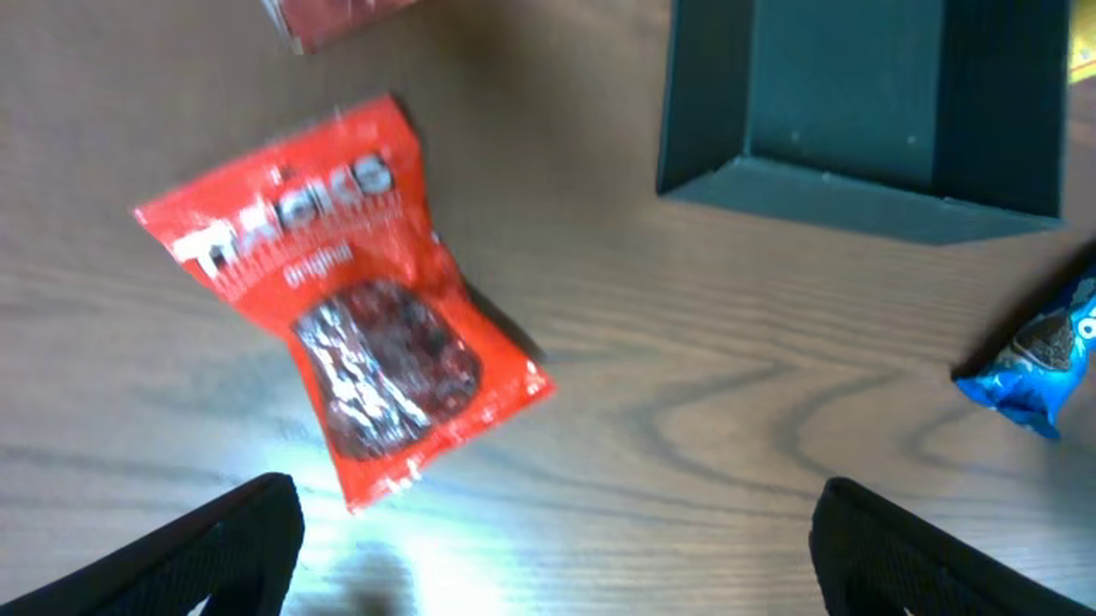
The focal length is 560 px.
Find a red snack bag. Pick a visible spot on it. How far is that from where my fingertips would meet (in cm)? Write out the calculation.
Where the fingertips would meet: pixel (547, 505), depth ≈ 9.5 cm
Red snack bag: pixel (298, 230), depth ≈ 23.1 cm
Ahead = object depth − fingertip depth = 23.1 − 9.5 = 13.6 cm
Right of the fingertips ≈ -10.5 cm
Down from the fingertips ≈ -6.7 cm
Straight-line distance = √(ahead² + right² + down²) = √(13.6² + (-10.5)² + (-6.7)²) = 18.4 cm
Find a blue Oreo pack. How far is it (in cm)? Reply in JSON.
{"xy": [1024, 384], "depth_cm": 34.0}
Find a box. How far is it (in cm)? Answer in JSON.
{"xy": [865, 112], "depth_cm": 35.2}
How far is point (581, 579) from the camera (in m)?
0.302
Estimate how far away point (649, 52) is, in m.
0.316
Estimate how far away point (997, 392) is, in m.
0.351
